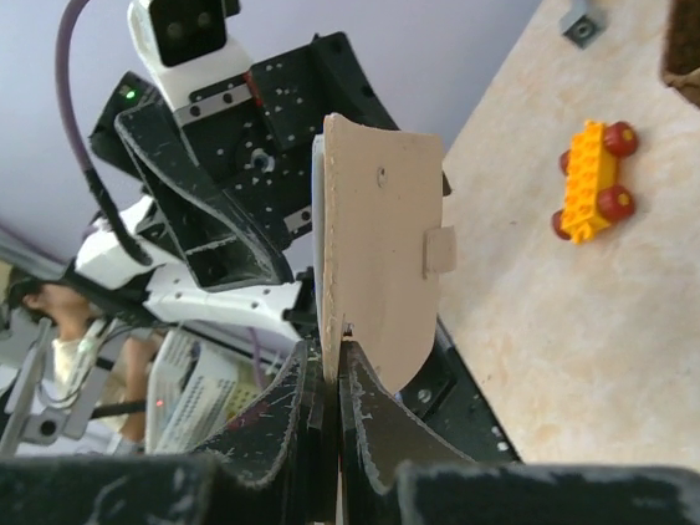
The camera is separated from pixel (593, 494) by 0.032 m.
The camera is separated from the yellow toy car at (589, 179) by 0.433 m.
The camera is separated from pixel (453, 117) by 0.821 m.
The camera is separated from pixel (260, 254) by 0.236 m.
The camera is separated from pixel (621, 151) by 0.441 m.
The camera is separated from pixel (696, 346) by 0.322 m.
